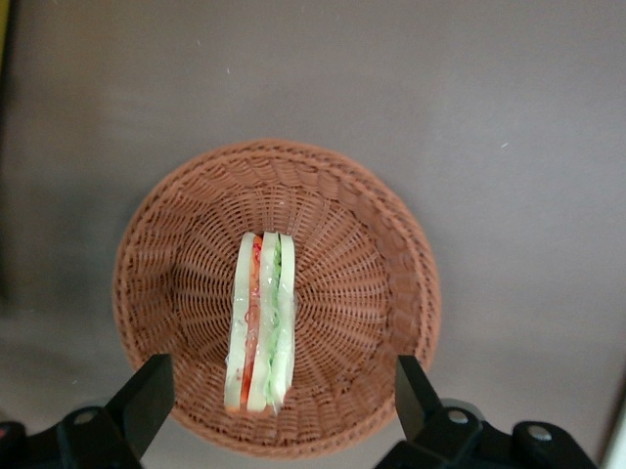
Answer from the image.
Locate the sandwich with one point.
(260, 327)
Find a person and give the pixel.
not in frame
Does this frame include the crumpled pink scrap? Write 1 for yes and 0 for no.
0
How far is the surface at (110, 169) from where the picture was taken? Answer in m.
approx. 0.382 meters
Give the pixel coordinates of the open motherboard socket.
can't see any open motherboard socket
